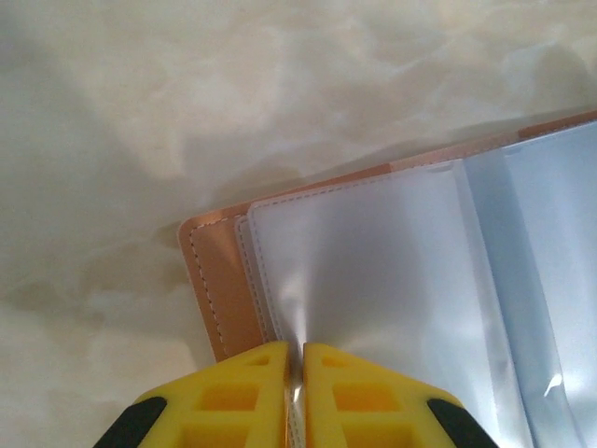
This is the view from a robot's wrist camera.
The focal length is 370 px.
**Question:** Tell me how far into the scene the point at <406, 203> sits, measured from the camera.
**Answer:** 0.101 metres

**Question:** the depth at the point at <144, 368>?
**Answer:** 0.092 metres

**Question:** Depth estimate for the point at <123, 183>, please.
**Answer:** 0.089 metres

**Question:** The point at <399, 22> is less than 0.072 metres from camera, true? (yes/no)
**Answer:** no

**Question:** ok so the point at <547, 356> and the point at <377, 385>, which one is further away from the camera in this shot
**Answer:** the point at <547, 356>

